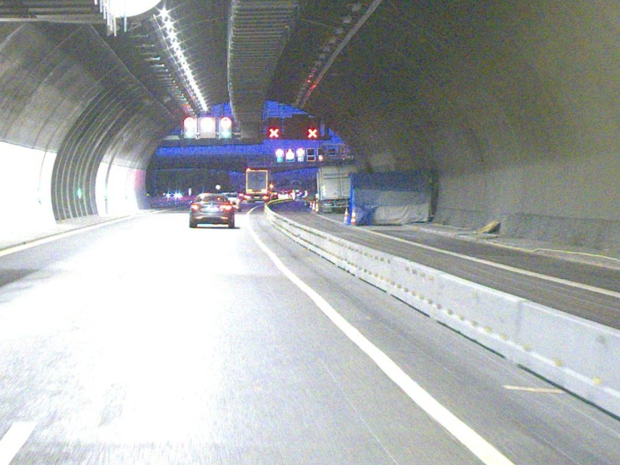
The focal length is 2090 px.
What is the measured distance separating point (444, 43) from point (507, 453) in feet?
188

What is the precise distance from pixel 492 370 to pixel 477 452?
5764mm

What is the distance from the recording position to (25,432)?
13.4 m

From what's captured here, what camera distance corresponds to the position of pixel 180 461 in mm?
11969

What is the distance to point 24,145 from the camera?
66.8 m

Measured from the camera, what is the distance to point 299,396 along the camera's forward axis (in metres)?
15.9

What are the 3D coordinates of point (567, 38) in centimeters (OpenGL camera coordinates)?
(634, 475, -5181)

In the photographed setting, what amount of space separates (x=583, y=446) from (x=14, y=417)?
3.99 m

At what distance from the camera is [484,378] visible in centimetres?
1760

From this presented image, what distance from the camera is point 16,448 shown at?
12.6 m

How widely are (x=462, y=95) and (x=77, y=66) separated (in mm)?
16747

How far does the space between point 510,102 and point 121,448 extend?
185ft

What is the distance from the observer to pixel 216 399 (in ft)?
51.3

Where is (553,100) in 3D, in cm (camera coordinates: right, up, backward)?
(697, 376, -6041)

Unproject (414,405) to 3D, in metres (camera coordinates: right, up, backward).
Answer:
(0.77, -1.26, -15.38)

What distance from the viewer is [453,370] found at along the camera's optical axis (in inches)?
716

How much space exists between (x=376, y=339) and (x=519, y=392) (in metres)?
5.33

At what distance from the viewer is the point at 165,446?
41.8 ft
